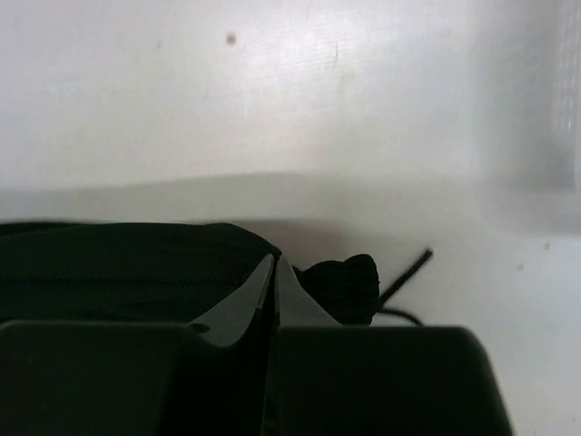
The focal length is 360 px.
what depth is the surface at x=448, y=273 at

About 0.267 m.

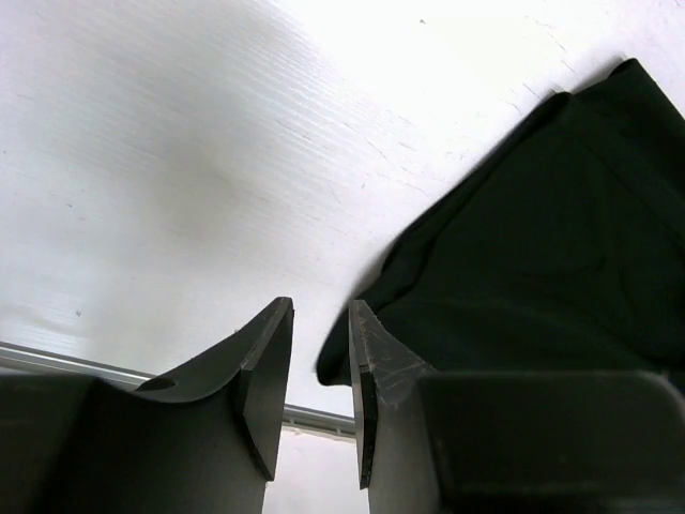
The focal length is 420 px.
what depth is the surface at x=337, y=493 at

About 0.493 m.

